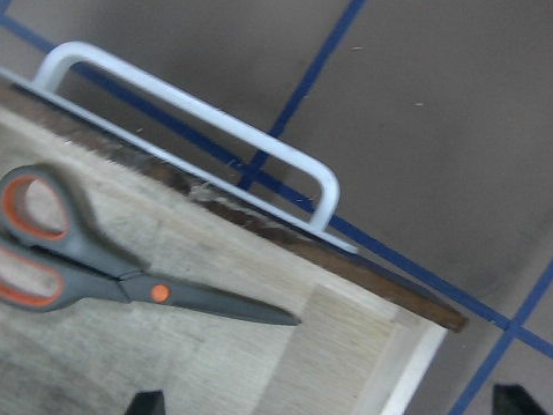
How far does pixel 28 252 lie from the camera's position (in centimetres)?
30.1

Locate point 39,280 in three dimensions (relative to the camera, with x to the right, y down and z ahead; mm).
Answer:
(-136, 42, 311)

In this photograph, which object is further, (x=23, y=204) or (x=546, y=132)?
(x=546, y=132)

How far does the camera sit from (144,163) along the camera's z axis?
25.2 centimetres

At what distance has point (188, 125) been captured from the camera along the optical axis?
1.385 feet

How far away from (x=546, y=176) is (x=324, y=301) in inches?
8.63

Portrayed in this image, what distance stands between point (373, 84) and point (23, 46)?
0.277m

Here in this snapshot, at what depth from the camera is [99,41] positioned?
42.1 cm

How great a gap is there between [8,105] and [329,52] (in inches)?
9.59

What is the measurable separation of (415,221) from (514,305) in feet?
0.338

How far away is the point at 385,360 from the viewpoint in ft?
0.978

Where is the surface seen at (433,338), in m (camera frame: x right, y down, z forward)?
(0.076, 0.063, 0.259)

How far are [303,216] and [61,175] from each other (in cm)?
18.6

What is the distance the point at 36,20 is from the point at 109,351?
10.73 inches

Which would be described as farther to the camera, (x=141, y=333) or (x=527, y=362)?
(x=527, y=362)

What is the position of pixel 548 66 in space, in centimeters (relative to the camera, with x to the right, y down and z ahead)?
(20.5, -10.6, 39.9)

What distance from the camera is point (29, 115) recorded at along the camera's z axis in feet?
0.786

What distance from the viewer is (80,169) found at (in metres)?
0.308

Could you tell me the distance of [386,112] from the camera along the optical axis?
0.410 m

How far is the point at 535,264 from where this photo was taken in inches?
16.30

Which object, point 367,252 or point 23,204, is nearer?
point 23,204
